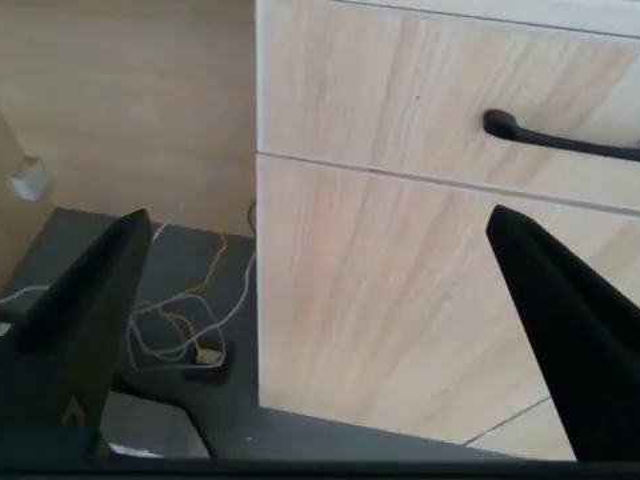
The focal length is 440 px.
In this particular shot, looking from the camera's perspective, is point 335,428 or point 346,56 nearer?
point 346,56

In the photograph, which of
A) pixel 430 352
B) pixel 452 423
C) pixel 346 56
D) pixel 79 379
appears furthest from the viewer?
pixel 452 423

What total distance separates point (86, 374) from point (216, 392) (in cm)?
111.6

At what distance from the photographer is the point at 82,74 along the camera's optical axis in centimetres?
92.5

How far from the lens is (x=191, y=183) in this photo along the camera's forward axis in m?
1.180

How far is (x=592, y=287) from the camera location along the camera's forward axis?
95 millimetres

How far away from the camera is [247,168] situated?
1.104 m

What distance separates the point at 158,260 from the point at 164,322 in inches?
7.62

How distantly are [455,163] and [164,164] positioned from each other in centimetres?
94.9

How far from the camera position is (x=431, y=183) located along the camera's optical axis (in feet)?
1.206

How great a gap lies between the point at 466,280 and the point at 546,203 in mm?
139

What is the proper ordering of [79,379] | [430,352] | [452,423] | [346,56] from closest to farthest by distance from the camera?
[79,379] < [346,56] < [430,352] < [452,423]

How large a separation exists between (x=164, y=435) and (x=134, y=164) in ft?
2.283

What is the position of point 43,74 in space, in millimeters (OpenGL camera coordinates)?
(-619, 372, -932)

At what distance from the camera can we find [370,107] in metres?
0.309

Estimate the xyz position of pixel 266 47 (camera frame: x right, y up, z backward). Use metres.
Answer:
(-0.035, 0.123, -0.277)

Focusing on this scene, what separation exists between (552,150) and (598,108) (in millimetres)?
40

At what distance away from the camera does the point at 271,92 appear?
30.3 cm

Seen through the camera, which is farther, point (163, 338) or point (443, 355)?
point (163, 338)

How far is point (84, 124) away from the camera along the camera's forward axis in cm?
104.3

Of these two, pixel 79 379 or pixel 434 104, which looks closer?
pixel 79 379

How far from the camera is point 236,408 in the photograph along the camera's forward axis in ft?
3.587

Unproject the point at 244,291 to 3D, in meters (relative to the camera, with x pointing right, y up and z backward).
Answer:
(-0.220, -0.146, -1.254)
